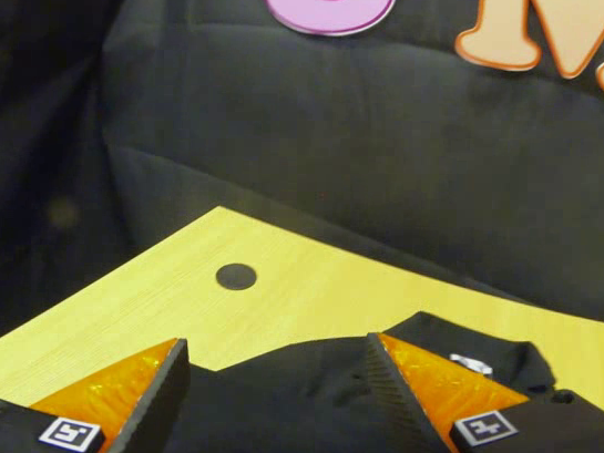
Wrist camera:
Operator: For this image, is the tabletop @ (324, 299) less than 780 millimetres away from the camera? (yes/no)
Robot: Yes
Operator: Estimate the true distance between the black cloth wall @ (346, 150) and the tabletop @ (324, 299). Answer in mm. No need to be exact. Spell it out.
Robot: Two hundred eighty millimetres
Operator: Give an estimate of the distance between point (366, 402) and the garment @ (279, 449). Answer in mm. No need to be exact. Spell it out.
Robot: Ninety-two millimetres
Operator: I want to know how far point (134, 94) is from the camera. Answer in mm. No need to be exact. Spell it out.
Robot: Seven hundred forty-six millimetres
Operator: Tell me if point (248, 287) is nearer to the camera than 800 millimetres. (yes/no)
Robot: Yes
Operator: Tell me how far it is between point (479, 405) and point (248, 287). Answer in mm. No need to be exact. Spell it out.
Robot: Three hundred fifty-five millimetres
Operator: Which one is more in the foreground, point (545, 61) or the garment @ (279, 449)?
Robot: The garment @ (279, 449)
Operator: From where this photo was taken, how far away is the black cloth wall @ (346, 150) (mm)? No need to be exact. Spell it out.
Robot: Five hundred sixty-eight millimetres
